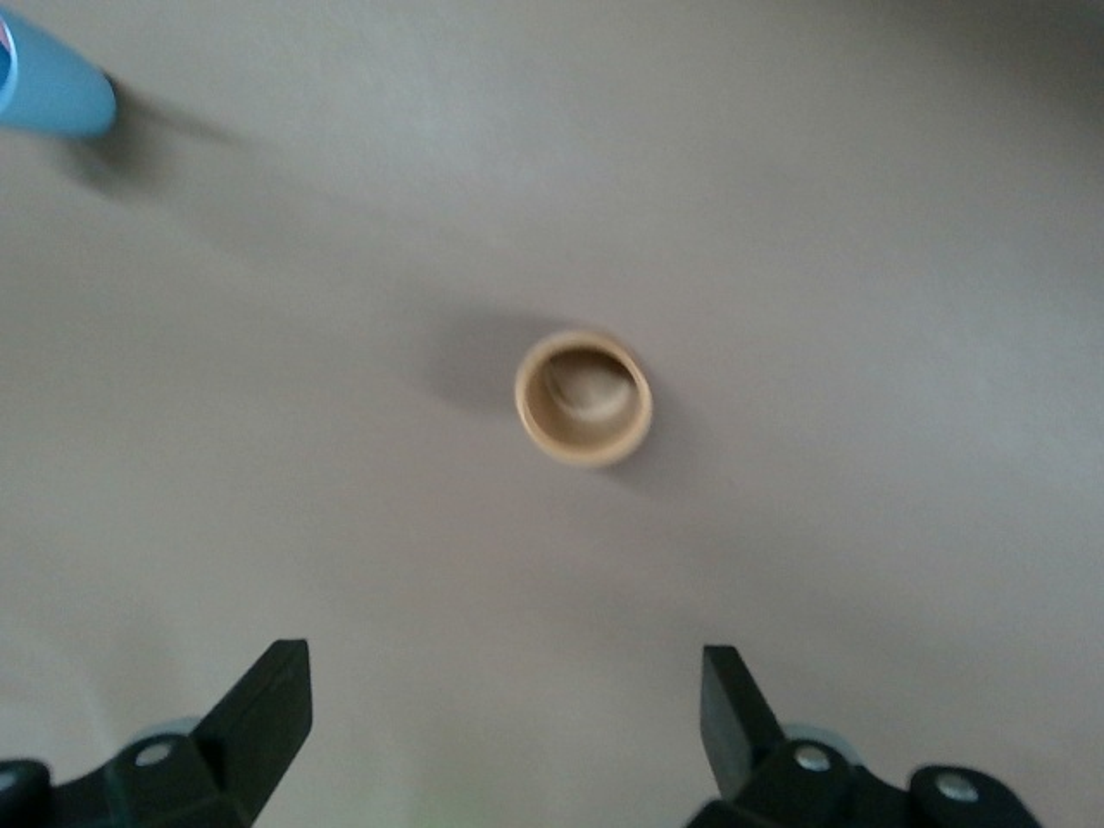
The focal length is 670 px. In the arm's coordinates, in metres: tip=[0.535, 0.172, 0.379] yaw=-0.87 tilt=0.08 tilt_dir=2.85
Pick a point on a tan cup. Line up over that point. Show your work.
Tan cup: at (580, 387)
Going straight down, the gripper lands at: (564, 438)
Gap right in the image ≈ 0.009 m
Gap up in the image ≈ 0.024 m
Image right, in the arm's axes = (cos(yaw), sin(yaw)) = (cos(-0.87), sin(-0.87)) = (0.645, -0.764)
Image up, in the arm's axes = (-sin(yaw), cos(yaw)) = (0.764, 0.645)
Move = gap right × image right + gap up × image up = 0.009 × (0.645, -0.764) + 0.024 × (0.764, 0.645) = (0.024, 0.009) m
Target = tip + move = (0.535, 0.172) + (0.024, 0.009) = (0.559, 0.181) m
Distance to move = √(0.024² + 0.009²) = 0.026 m
Lined up already (within 0.02 m)? 0.026 ≥ 0.02, so no
